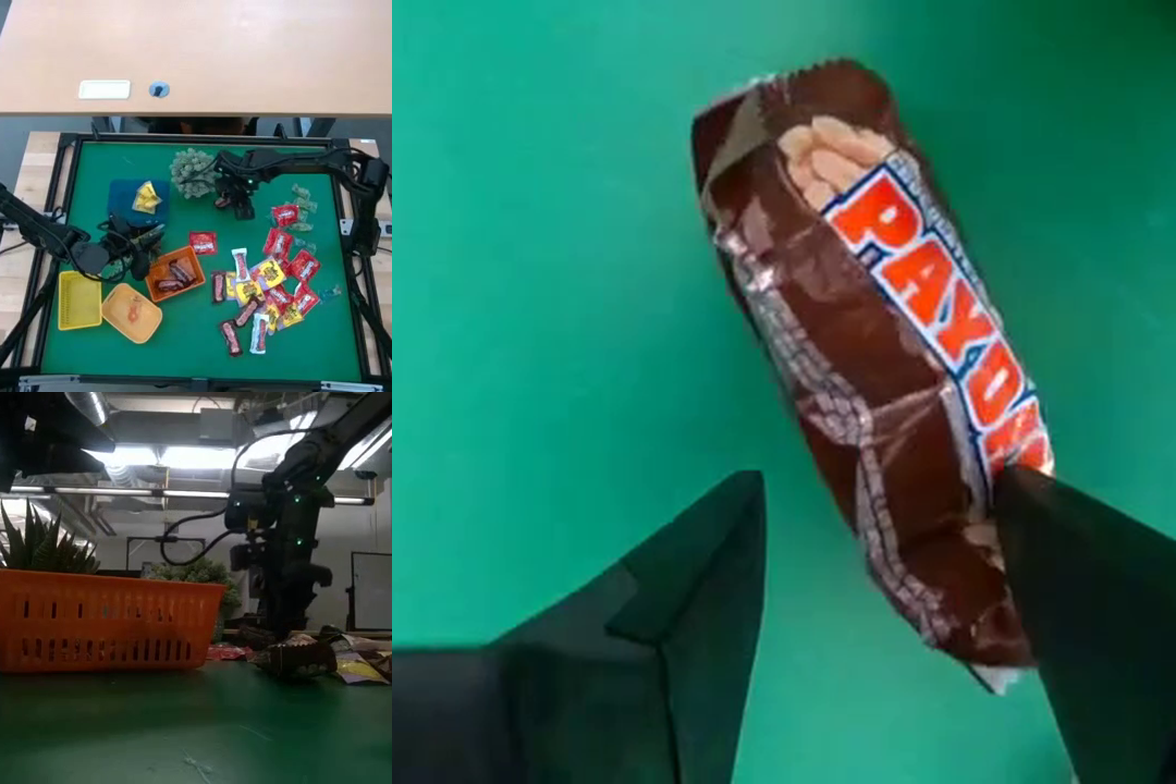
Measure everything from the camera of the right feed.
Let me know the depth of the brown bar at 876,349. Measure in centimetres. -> 9.3 cm, roughly.
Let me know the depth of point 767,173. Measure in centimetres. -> 9.2 cm, roughly.
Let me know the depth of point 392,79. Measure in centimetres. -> 11.1 cm, roughly.
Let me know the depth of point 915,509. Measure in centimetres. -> 9.8 cm, roughly.
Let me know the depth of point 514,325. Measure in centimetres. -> 11.6 cm, roughly.
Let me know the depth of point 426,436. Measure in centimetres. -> 12.0 cm, roughly.
